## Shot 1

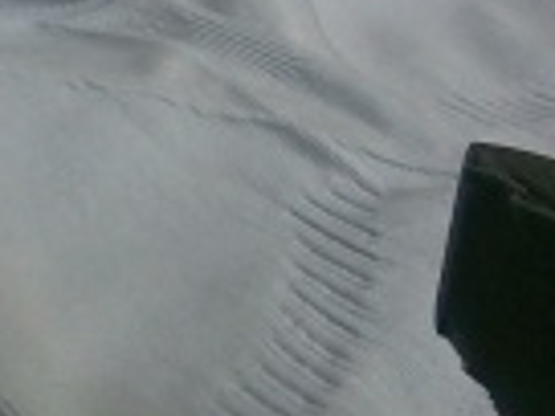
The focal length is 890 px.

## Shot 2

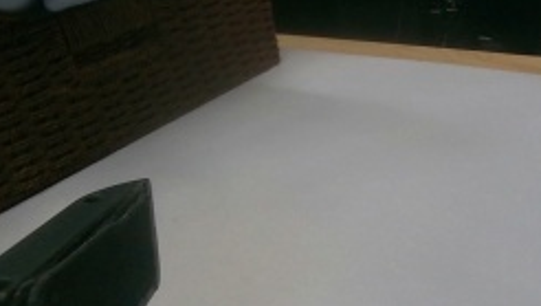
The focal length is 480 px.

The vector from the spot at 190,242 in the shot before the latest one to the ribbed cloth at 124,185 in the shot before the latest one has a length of 17 millimetres.
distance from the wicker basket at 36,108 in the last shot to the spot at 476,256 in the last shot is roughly 332 millimetres
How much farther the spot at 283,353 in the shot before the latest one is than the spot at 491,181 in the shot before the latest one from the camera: 42 millimetres.
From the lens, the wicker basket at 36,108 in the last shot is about 388 millimetres away.
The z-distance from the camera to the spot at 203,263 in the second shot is 286 millimetres.
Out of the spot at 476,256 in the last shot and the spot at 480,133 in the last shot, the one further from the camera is the spot at 480,133 in the last shot.
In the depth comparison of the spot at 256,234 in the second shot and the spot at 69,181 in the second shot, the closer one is the spot at 256,234 in the second shot.
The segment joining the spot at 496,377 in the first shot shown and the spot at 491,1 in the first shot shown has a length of 210 millimetres.
